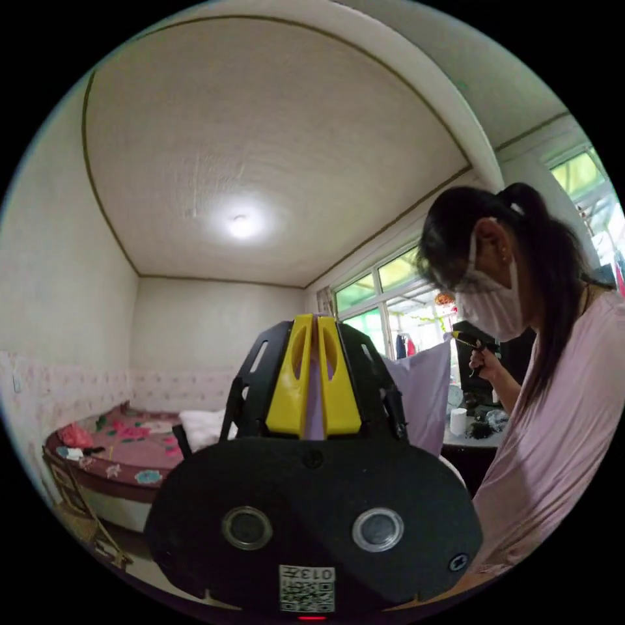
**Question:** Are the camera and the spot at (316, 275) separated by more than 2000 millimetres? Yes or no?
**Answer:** yes

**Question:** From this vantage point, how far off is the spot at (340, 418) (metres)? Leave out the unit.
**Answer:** 0.063

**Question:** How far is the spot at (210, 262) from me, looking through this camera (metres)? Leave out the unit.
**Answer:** 2.628

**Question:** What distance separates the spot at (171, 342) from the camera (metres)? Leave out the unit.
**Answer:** 2.635

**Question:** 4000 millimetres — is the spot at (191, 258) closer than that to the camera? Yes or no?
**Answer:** yes

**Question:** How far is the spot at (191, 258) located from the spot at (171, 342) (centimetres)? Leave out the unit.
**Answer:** 151.2

